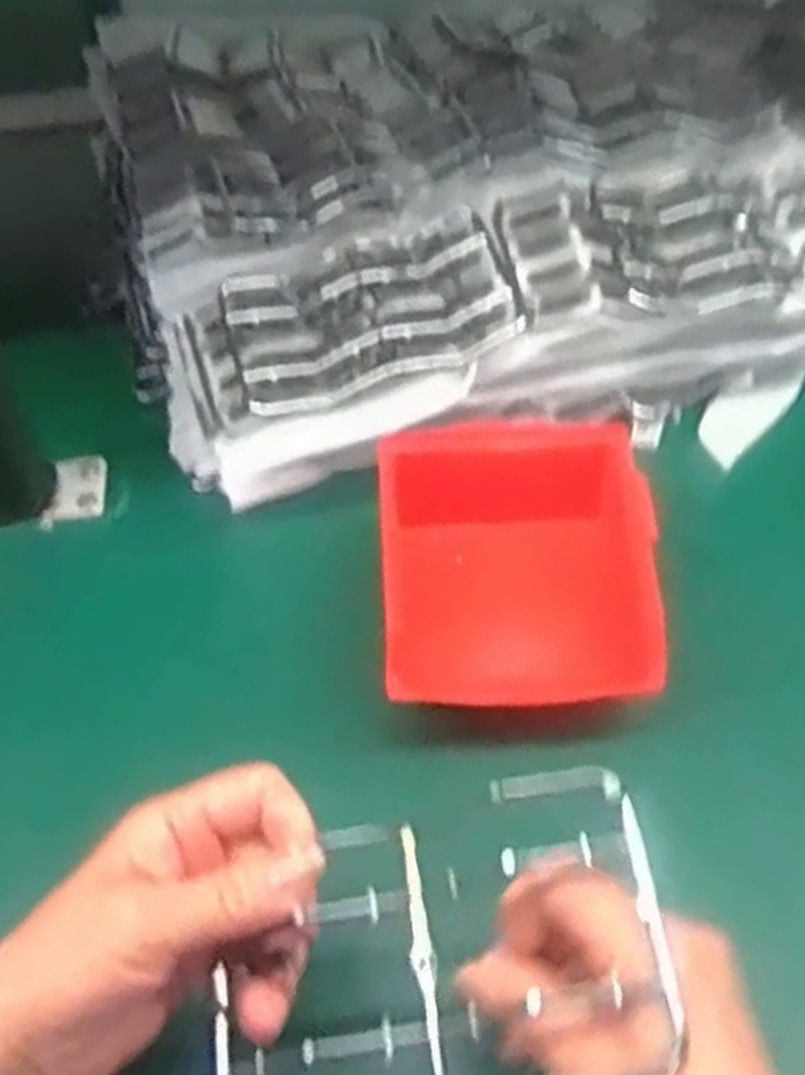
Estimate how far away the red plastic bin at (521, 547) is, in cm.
52.0
